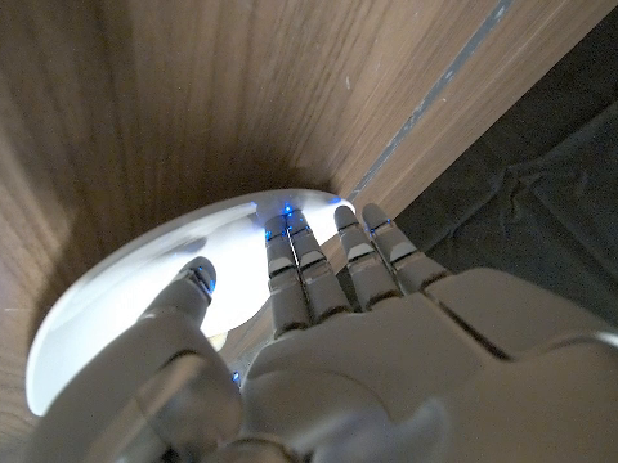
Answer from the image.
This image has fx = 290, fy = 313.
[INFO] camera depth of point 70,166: 2.9 inches
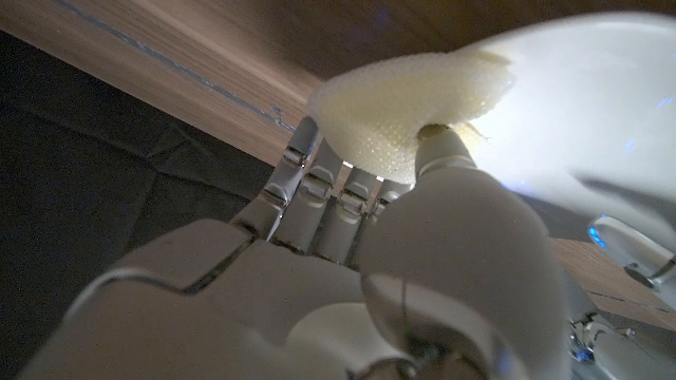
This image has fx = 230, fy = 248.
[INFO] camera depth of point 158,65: 6.7 inches
